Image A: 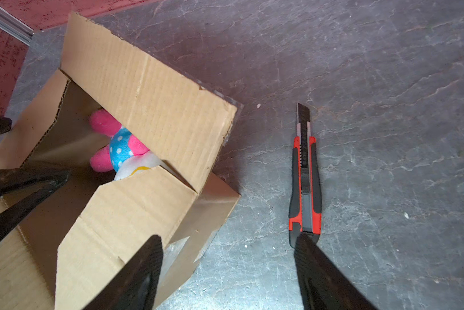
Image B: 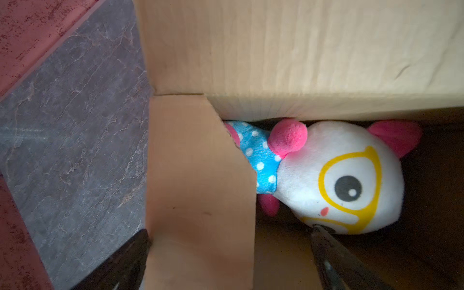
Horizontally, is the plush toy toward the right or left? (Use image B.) Right.
